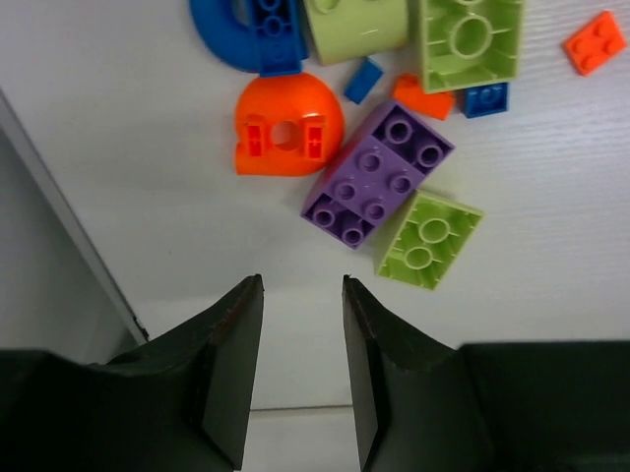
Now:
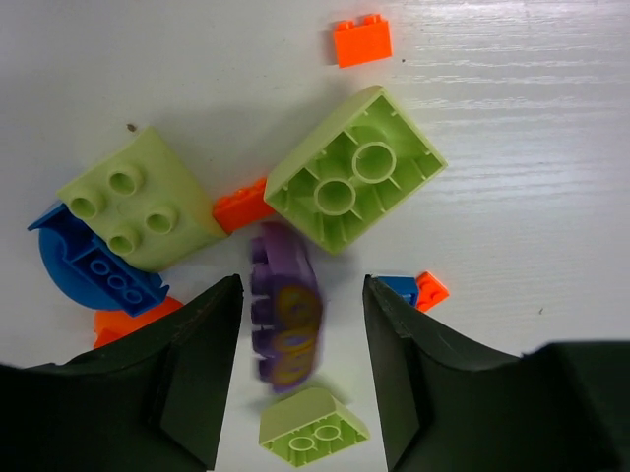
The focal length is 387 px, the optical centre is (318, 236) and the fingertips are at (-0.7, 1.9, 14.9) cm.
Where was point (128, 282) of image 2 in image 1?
[285, 30]
